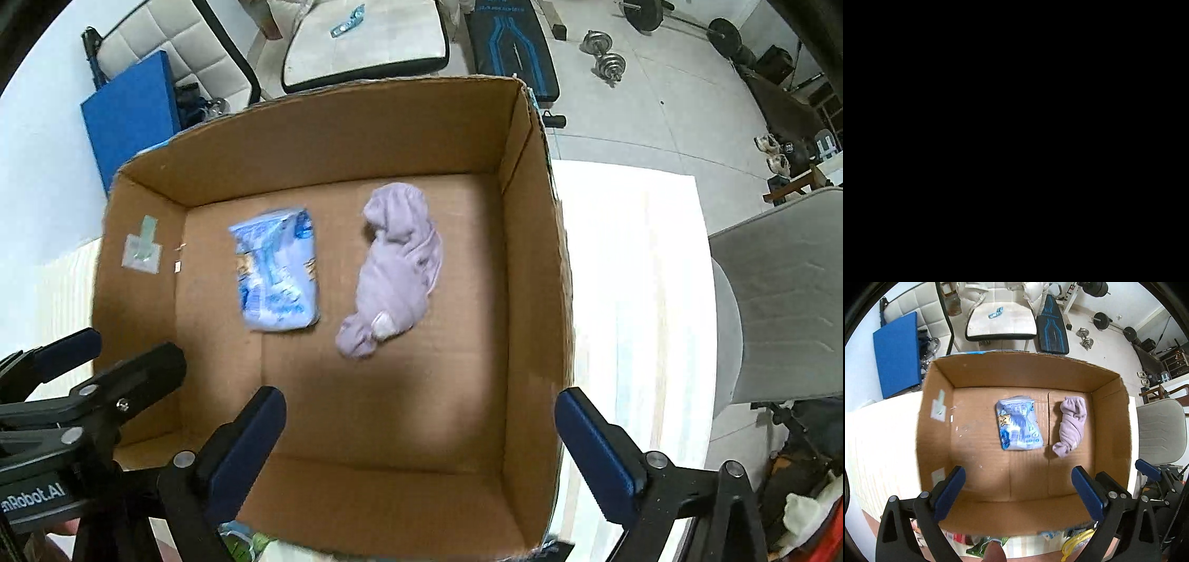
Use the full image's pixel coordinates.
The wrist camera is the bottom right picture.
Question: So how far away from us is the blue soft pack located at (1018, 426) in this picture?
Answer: Approximately 8.3 inches

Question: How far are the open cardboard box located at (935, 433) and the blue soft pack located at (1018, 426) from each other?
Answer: Approximately 5.2 inches

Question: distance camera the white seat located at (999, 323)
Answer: Approximately 22.9 inches

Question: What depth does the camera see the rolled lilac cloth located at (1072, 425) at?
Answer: Approximately 8.1 inches

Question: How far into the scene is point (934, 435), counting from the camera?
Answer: Approximately 6.6 inches

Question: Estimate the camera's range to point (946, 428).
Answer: Approximately 8.1 inches

